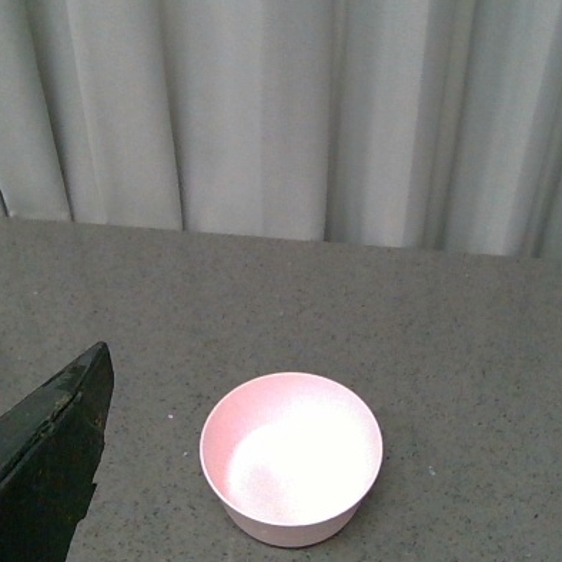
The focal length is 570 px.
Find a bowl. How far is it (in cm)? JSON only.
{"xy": [291, 442], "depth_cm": 42.7}
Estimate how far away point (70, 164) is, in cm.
68.6
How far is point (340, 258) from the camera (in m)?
0.65
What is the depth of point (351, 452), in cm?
40.4
